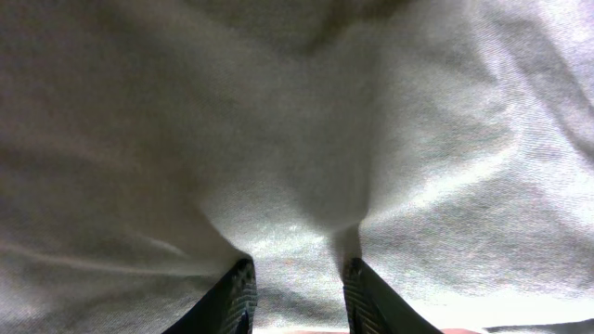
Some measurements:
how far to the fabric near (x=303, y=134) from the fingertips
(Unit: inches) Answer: The straight-line distance between the gripper tips and the fabric near (x=303, y=134) is 2 inches.
